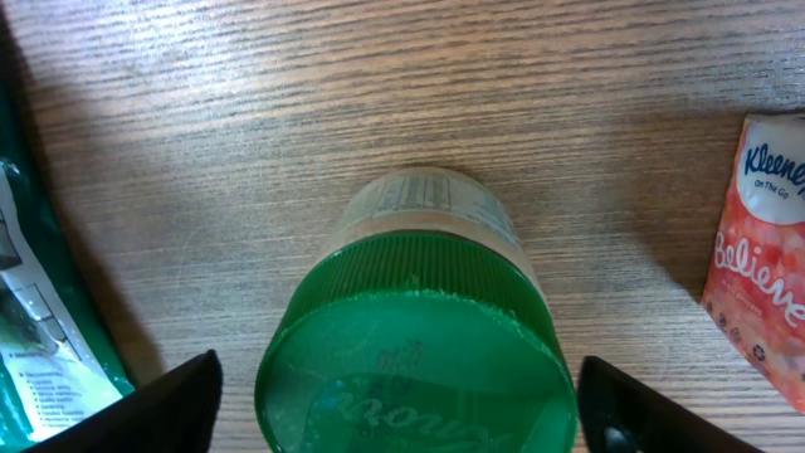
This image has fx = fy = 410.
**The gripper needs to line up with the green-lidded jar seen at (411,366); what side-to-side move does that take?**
0.3 cm to the right.

